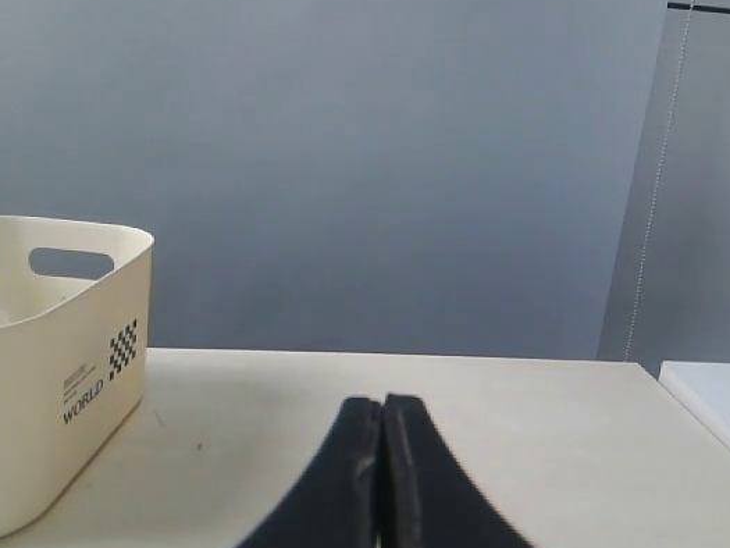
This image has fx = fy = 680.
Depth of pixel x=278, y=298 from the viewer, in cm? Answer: Roughly 95.0 cm
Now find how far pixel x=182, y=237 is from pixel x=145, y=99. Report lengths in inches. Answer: Roughly 7.1 in
